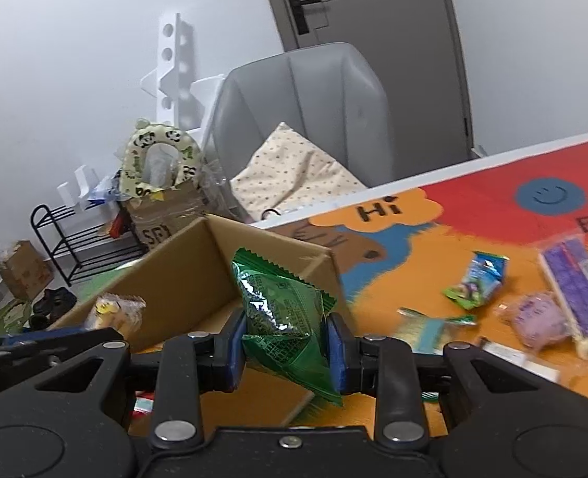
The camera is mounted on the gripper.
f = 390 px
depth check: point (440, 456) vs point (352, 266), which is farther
point (352, 266)

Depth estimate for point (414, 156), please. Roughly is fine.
2015 mm

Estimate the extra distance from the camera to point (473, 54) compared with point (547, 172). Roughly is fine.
1137 mm

